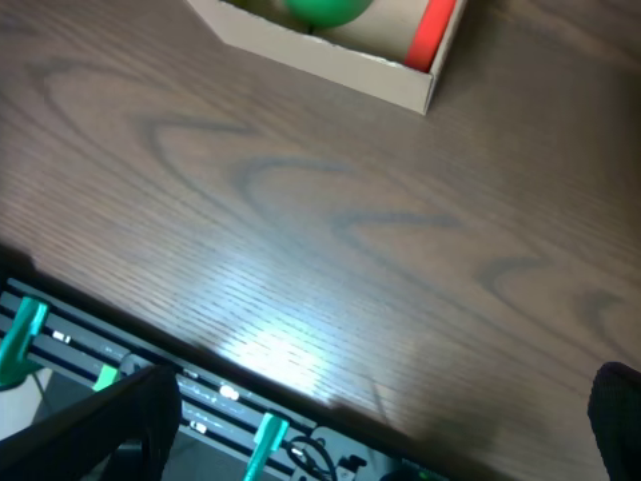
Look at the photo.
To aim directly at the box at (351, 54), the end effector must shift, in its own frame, up.
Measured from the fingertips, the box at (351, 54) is 252 millimeters away.
